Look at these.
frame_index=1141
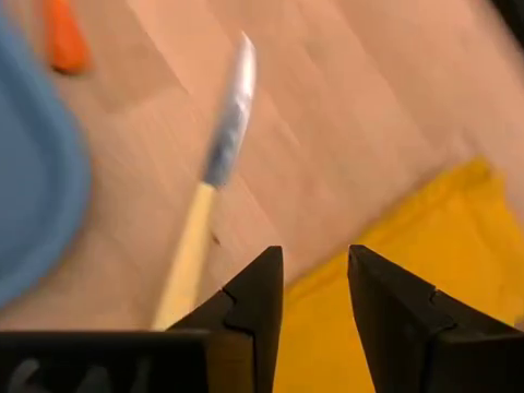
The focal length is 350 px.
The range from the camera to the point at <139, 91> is 0.22 meters.
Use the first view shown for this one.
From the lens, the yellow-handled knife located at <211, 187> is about 0.21 meters away.
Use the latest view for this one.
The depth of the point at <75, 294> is 0.18 meters.
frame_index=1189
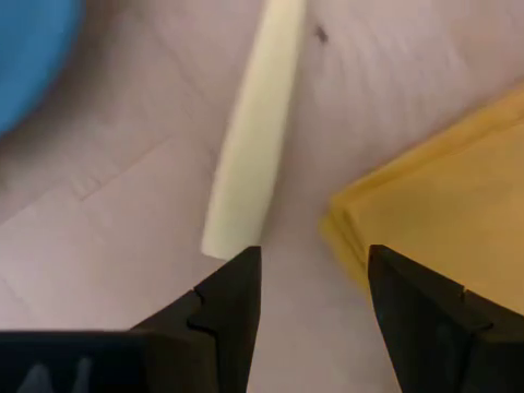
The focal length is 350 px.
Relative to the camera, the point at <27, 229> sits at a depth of 0.14 meters.
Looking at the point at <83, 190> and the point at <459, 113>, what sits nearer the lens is the point at <459, 113>.
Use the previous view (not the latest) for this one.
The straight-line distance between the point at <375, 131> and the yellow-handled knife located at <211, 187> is 0.13 meters.
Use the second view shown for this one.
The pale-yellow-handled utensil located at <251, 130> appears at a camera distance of 0.12 meters.
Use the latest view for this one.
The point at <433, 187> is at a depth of 0.12 meters.
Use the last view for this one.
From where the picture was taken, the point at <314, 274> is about 0.13 meters away.
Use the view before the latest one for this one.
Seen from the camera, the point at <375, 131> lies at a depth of 0.26 meters.
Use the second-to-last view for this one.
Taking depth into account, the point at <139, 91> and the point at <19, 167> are 0.08 meters apart.
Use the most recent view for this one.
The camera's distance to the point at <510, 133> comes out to 0.11 meters.
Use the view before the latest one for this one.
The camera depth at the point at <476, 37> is 0.31 meters.
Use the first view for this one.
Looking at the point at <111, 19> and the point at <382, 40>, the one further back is the point at <382, 40>.
